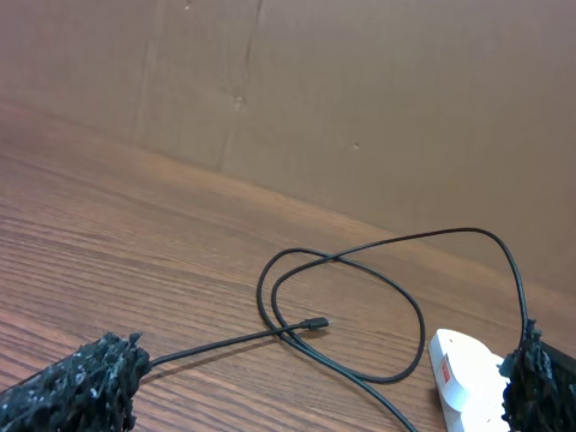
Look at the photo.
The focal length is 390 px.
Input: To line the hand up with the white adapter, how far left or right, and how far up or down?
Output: Go 11.3 centimetres to the right and 17.9 centimetres down.
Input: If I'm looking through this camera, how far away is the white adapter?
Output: Its depth is about 30.9 centimetres.
